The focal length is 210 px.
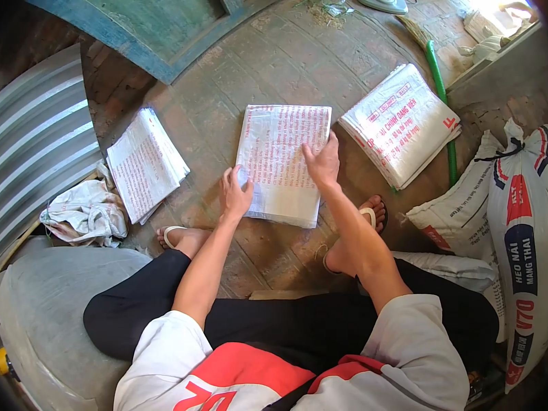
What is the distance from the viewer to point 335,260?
19.52 inches

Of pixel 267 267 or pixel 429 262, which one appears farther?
pixel 267 267

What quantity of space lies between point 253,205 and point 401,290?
45.8 cm

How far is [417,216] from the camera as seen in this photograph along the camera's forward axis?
0.424 m

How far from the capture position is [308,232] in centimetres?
61.9

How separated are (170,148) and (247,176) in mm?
297

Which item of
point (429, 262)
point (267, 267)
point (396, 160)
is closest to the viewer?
point (429, 262)

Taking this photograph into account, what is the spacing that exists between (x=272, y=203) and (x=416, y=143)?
0.468 metres

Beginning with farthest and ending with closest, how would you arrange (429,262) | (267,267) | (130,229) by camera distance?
(130,229)
(267,267)
(429,262)

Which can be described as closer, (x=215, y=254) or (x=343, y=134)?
(x=215, y=254)

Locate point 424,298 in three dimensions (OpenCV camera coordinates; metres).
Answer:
(0.216, 0.134, 0.224)

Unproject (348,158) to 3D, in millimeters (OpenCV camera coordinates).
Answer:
(221, -139, 584)

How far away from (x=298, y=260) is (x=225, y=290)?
28.0 cm

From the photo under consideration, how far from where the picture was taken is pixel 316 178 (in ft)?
1.618

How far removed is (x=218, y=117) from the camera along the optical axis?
64.0cm

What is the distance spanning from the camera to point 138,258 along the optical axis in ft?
1.959

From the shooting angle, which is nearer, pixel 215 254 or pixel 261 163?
pixel 215 254

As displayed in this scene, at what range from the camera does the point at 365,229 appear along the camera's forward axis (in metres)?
0.369

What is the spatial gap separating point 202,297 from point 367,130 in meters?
0.562

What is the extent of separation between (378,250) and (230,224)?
0.337 metres

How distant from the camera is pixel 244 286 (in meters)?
0.660

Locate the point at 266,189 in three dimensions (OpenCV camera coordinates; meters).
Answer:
(-0.022, -0.047, 0.607)

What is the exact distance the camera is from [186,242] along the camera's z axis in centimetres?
54.6
